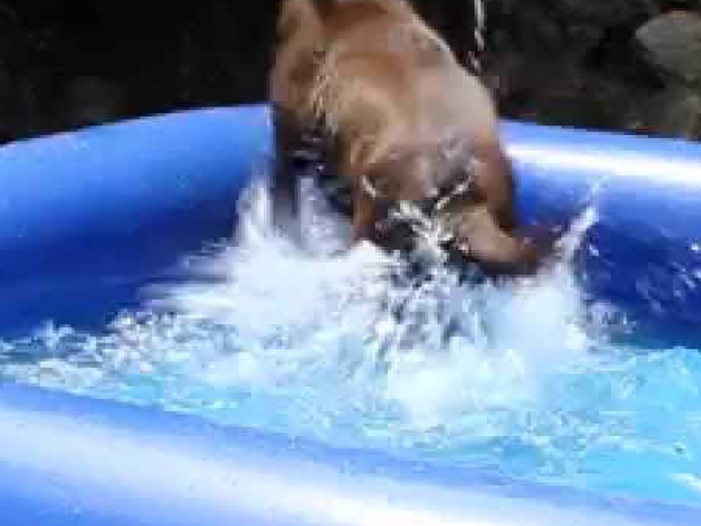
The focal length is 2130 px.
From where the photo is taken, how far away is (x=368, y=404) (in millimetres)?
4545

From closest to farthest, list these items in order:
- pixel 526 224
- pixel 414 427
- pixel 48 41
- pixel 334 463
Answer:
pixel 334 463 → pixel 414 427 → pixel 526 224 → pixel 48 41

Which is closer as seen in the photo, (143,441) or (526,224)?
(143,441)

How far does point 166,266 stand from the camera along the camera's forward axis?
543 centimetres

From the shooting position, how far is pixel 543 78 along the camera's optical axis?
7985 millimetres

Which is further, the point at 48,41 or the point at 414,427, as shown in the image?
the point at 48,41

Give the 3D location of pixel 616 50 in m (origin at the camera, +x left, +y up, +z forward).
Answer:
(-1.01, 0.81, 8.06)

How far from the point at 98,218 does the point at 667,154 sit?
1407 millimetres

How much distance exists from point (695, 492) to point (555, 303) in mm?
725

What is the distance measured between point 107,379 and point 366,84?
0.87 meters

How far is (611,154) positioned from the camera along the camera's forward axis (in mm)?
5322

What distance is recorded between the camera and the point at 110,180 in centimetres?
535

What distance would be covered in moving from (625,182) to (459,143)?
749mm

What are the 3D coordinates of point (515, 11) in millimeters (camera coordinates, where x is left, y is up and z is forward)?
(-618, 942, 7957)

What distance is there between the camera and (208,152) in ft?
18.5

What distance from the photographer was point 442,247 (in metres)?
4.52

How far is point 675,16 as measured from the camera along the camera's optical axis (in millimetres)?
7781

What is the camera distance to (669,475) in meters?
4.19

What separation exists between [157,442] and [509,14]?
208 inches

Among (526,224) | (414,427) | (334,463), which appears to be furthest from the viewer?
(526,224)

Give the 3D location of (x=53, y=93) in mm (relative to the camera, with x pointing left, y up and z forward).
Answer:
(1183, 676, 8586)

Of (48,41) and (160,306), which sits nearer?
(160,306)

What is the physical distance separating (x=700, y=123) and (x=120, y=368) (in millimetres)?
3375
